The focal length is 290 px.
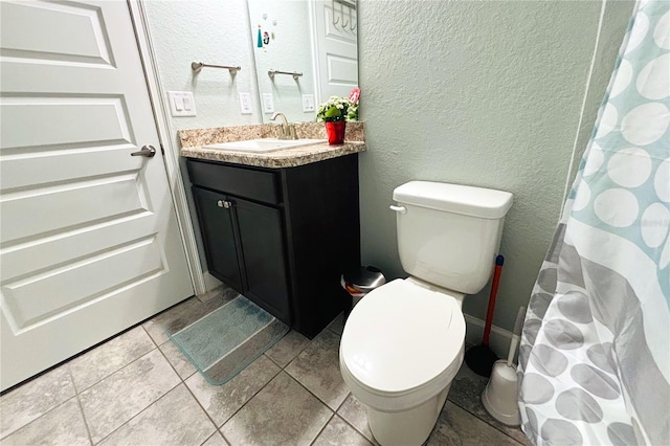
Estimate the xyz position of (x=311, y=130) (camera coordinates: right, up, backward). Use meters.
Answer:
(-0.13, 0.53, -1.66)

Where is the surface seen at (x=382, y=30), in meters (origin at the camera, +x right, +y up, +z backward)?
(0.19, 0.78, -1.18)

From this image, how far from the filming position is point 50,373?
1.30 metres

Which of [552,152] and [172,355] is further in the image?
[172,355]

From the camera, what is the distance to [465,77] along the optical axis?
104cm

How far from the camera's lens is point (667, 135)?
603mm

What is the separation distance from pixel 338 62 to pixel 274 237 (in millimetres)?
928

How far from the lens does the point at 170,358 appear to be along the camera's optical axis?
1348mm

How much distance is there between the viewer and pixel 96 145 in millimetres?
1279

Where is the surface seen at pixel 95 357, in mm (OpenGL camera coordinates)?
(-1141, -642, -1381)

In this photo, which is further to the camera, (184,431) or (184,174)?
(184,174)

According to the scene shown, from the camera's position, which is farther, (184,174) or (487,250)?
(184,174)

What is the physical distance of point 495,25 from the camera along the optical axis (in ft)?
3.10

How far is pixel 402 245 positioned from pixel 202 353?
3.47ft

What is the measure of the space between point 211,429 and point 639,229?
1.38 metres

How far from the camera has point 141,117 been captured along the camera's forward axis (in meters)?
1.37

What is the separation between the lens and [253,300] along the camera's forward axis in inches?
59.6

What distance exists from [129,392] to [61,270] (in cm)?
61

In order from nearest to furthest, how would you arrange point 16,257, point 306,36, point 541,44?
point 541,44 → point 16,257 → point 306,36

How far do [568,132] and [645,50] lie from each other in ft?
0.94

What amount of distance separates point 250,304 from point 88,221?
0.88 metres

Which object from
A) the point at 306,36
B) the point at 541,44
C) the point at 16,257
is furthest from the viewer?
the point at 306,36

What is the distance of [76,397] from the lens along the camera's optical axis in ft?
3.89
